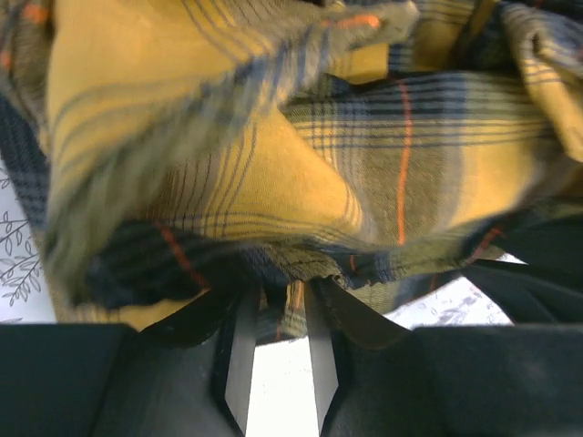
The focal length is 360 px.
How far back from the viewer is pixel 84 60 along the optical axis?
8.9cm

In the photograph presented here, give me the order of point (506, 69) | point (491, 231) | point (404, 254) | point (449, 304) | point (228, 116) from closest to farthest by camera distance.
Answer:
point (228, 116) → point (506, 69) → point (404, 254) → point (491, 231) → point (449, 304)

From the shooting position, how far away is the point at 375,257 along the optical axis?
0.161 meters

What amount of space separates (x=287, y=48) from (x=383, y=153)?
5.3 centimetres

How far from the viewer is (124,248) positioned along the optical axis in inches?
4.29

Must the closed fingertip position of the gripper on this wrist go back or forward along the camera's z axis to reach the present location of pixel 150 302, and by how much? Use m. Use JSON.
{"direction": "back", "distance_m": 0.030}

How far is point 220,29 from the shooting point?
0.096m

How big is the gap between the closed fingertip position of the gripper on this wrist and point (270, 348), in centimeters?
11.3

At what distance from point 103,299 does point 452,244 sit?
0.533ft

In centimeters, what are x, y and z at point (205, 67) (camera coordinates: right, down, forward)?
(-2.1, -4.0, 9.3)

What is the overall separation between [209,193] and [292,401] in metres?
0.230

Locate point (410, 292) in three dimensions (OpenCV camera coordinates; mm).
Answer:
(74, 42, 209)

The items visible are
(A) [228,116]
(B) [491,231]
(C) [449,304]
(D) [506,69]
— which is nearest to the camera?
(A) [228,116]

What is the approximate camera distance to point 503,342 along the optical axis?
0.108ft

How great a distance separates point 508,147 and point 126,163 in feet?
0.474

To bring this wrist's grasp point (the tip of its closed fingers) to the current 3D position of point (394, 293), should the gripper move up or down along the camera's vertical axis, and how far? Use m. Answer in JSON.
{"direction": "down", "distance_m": 0.022}

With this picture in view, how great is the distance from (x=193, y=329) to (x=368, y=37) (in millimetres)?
98

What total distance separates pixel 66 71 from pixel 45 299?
112 millimetres

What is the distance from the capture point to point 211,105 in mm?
96

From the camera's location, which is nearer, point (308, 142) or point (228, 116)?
point (228, 116)

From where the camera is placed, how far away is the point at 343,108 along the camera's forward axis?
126mm

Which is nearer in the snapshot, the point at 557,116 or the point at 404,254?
the point at 557,116

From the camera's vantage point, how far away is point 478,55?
0.505ft

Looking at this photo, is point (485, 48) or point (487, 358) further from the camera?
point (485, 48)

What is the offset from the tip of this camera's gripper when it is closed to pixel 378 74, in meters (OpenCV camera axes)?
(0.041, -0.081, 0.002)

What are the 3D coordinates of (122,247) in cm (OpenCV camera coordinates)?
(-4.9, 0.8, 10.9)

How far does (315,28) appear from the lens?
0.331 feet
